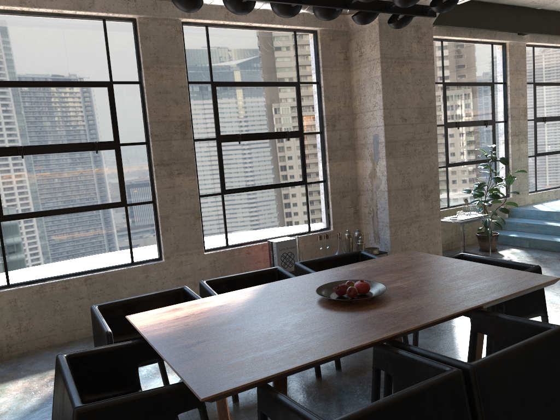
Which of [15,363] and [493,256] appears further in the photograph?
[493,256]

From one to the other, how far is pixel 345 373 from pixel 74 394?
2.13 meters

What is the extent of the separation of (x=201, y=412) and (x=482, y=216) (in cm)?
569

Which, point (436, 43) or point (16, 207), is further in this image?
point (436, 43)

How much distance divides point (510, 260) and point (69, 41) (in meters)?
5.92

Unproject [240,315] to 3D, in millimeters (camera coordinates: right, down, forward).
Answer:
(-227, 615, 2818)

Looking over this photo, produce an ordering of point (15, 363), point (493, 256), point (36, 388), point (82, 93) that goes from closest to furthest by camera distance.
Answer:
point (36, 388) → point (15, 363) → point (82, 93) → point (493, 256)

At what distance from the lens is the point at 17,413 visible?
11.3ft

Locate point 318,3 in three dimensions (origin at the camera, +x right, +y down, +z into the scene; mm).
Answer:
(218, -1190, 2788)

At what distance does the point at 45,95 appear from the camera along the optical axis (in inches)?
181

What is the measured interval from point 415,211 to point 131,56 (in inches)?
152

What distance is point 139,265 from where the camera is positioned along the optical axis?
16.7ft

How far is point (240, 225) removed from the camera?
18.8 feet

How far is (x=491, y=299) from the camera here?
2753mm

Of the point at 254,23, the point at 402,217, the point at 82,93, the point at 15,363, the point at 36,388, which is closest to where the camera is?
the point at 36,388

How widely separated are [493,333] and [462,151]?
17.7 ft

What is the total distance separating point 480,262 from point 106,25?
4.14 m

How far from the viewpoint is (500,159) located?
6955mm

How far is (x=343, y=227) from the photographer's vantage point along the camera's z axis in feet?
21.0

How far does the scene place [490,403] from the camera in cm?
203

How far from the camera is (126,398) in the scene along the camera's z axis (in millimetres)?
2017

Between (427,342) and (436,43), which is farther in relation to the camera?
(436,43)

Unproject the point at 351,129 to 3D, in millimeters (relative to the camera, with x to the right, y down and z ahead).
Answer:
(936, -1058, 6361)
